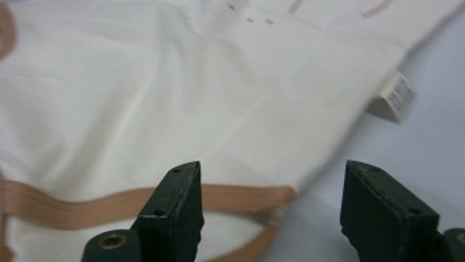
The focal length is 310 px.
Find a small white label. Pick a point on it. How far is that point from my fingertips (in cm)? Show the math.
Where the fingertips would meet: pixel (271, 183), depth ~ 11.2 cm
Small white label: pixel (393, 96), depth ~ 15.0 cm
Forward = object depth - fingertip depth = 15.0 - 11.2 = 3.8 cm
Right of the fingertips ~ 6.2 cm
Down from the fingertips ~ -4.0 cm
Total distance = sqrt(forward**2 + right**2 + down**2) = sqrt(3.8**2 + 6.2**2 + (-4.0)**2) = 8.3 cm
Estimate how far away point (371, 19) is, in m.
0.184
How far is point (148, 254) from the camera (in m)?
0.071
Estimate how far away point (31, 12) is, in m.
0.247
